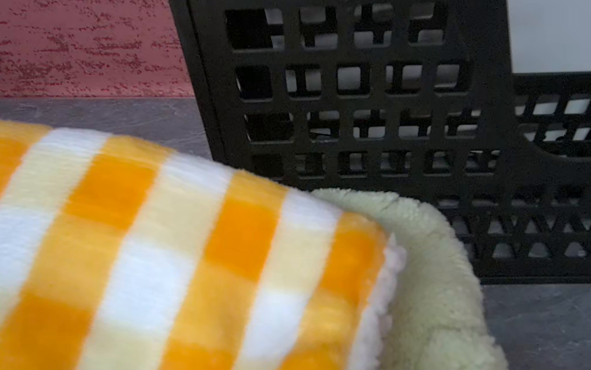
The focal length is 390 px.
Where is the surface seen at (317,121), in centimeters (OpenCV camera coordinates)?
(1.1, -2.7, 18.1)

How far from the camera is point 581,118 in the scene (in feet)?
0.825

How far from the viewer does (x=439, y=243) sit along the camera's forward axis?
0.489ft

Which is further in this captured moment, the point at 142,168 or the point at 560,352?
the point at 560,352

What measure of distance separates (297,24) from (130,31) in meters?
0.350

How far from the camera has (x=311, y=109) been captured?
0.566ft

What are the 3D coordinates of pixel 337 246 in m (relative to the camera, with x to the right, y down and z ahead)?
(0.012, 0.016, 0.108)

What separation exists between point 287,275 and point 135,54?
0.423m

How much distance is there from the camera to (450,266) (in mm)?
140

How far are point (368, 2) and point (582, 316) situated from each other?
205mm

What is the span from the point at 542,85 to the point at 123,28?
40.3 cm

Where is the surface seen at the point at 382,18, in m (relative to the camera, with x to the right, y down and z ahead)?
(0.034, -0.059, 0.150)

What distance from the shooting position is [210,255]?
4.12 inches

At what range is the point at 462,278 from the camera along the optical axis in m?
0.136

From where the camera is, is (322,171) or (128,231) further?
(322,171)

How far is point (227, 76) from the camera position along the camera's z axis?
16.7cm

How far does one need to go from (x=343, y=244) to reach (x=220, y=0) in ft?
0.317

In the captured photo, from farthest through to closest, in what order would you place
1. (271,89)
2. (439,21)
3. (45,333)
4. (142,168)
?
(271,89)
(439,21)
(142,168)
(45,333)

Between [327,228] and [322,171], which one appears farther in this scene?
[322,171]

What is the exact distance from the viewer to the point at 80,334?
0.096 m

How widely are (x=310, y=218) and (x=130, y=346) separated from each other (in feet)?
0.177

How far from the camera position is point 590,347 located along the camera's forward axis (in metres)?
0.197

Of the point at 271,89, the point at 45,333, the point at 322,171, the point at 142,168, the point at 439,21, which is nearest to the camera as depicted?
the point at 45,333
